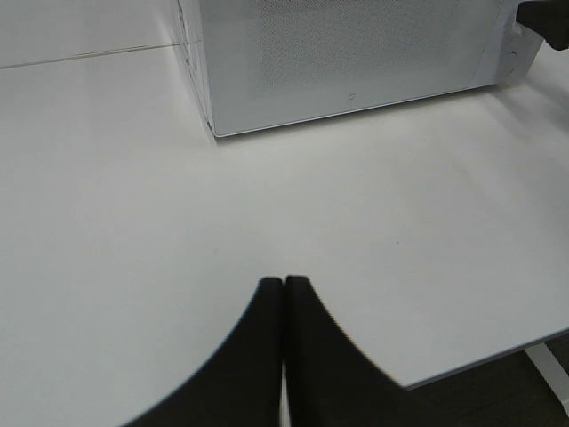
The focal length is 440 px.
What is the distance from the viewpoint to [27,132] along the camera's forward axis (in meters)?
0.528

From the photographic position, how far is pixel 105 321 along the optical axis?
373 millimetres

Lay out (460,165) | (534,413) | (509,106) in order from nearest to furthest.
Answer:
(460,165) → (509,106) → (534,413)

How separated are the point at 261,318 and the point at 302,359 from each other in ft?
0.054

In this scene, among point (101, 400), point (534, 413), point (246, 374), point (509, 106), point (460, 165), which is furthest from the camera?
point (534, 413)

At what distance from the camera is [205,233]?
43.6 centimetres

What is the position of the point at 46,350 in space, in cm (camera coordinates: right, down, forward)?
(-19.0, 12.6, 35.6)

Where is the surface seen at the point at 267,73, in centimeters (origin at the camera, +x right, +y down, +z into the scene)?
(-1.7, -12.9, 47.0)

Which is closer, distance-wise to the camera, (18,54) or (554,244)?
(554,244)

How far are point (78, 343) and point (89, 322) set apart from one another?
1.9 centimetres

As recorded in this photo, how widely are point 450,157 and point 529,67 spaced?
20.0cm

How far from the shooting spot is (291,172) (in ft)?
1.625

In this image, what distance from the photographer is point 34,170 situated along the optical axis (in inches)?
19.24

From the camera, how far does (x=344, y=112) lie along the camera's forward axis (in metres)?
0.548

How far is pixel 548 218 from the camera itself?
1.509ft

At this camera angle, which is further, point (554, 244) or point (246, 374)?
point (554, 244)

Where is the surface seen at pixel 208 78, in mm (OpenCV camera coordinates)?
(-77, -119, 454)

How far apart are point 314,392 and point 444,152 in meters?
0.498

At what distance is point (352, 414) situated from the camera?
6.0cm

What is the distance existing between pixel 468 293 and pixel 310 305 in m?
0.347

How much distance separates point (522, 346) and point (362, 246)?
0.512ft

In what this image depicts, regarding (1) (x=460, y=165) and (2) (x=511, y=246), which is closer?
(2) (x=511, y=246)

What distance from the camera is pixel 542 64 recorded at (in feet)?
2.145
